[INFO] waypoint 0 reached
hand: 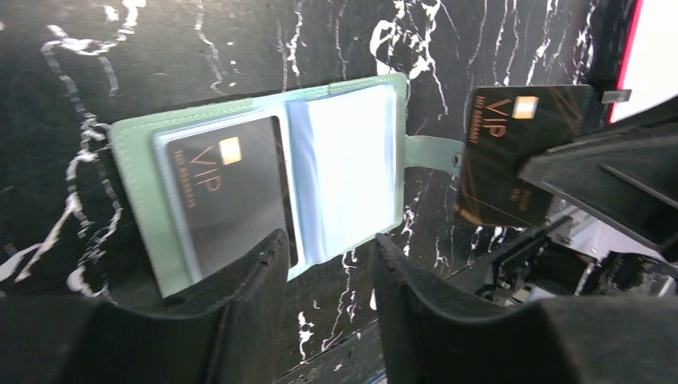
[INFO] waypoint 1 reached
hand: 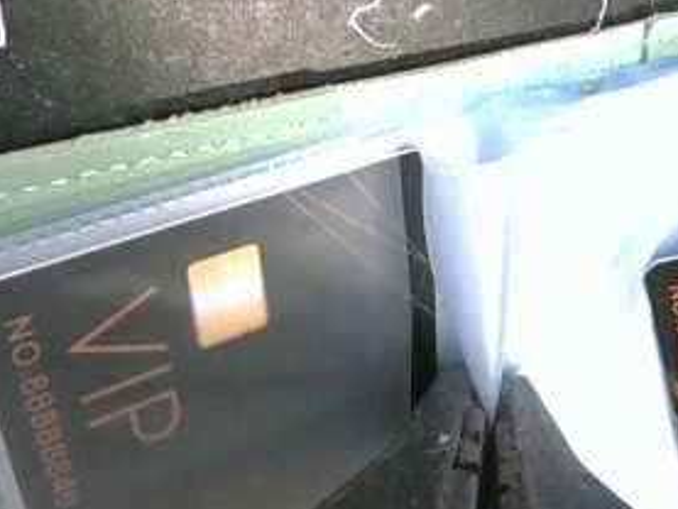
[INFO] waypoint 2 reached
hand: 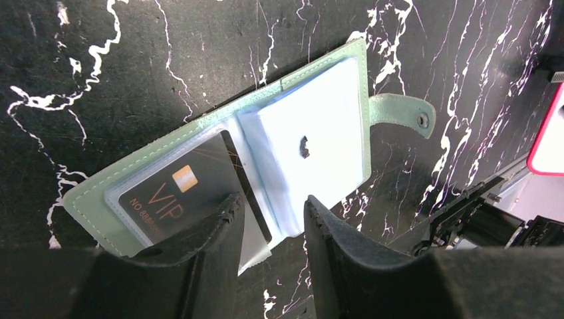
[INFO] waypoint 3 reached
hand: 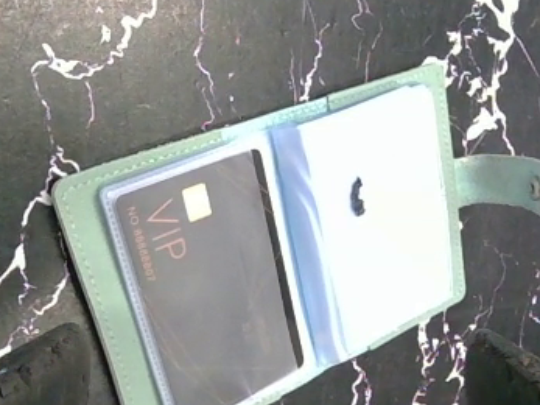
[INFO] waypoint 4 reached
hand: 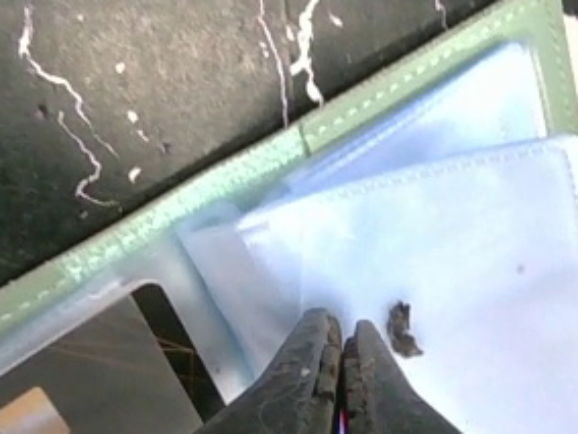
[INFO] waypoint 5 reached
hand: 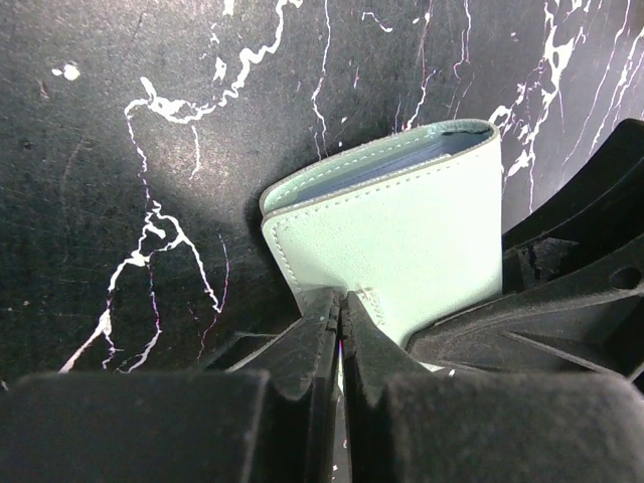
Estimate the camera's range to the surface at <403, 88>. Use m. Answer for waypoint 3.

0.25m

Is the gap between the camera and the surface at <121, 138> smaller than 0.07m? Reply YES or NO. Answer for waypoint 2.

NO

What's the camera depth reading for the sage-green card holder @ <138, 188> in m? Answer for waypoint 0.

0.14m

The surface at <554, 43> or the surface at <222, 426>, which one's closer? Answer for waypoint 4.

The surface at <222, 426>

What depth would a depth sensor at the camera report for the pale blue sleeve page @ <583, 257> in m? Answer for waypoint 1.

0.14m

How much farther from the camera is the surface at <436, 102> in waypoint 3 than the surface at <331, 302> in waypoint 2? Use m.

0.20m

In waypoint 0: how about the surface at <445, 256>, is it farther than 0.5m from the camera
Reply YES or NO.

NO

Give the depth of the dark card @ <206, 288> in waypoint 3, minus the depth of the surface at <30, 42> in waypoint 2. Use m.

0.14m

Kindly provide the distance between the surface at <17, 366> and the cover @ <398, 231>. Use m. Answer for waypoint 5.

0.10m

